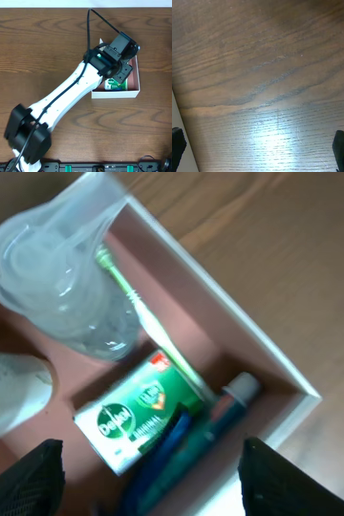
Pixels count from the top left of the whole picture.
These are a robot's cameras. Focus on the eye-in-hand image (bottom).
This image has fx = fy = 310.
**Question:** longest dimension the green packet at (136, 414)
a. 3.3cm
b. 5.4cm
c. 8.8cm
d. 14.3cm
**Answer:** c. 8.8cm

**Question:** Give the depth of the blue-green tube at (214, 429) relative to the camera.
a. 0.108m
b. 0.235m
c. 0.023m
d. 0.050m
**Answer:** b. 0.235m

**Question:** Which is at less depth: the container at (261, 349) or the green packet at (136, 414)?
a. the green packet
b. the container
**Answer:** b. the container

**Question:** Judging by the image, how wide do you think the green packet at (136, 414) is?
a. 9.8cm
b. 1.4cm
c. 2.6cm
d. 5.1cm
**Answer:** d. 5.1cm

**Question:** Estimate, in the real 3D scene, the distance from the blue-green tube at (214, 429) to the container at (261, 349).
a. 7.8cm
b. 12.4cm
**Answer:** a. 7.8cm

